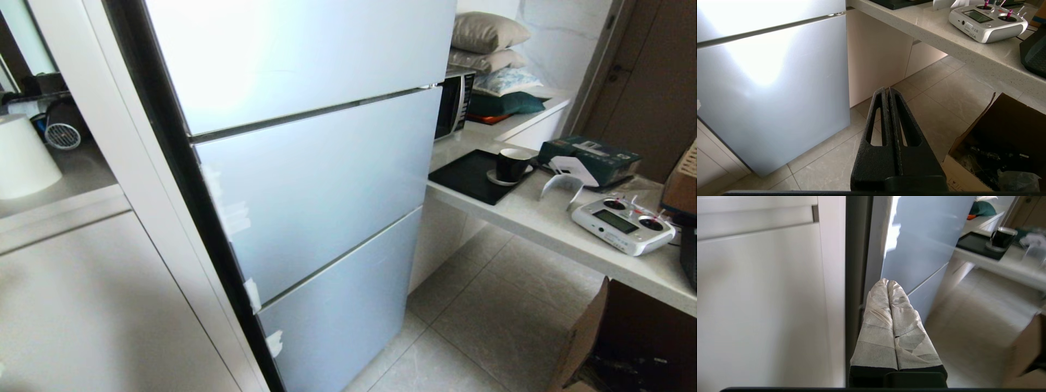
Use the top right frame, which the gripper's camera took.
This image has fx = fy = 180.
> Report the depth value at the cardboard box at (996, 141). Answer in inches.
41 in
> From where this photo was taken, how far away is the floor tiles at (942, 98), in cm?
142 cm
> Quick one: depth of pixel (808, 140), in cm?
100 cm
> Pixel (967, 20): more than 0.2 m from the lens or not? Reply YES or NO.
YES
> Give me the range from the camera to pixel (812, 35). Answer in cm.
67 cm
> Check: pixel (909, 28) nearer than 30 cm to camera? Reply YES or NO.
NO
